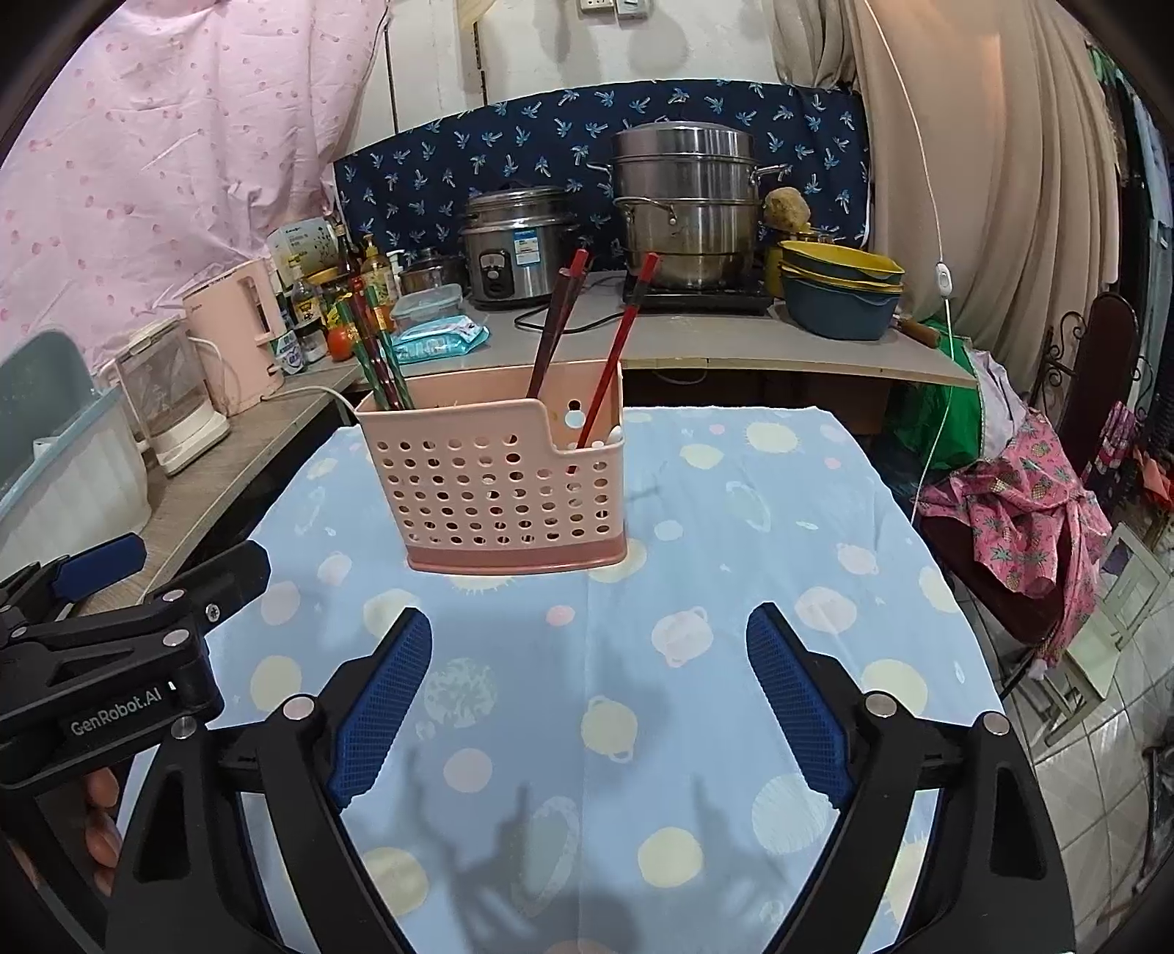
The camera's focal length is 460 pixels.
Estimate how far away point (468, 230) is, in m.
0.82
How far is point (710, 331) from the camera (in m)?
0.71
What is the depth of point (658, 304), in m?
0.78
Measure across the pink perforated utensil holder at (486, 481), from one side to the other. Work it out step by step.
Physical size: about 16.0 cm
Edge pixels: (485, 369), (501, 574)
Size in the image = sqrt((501 - 485)^2 + (574 - 369)^2) = 206 px
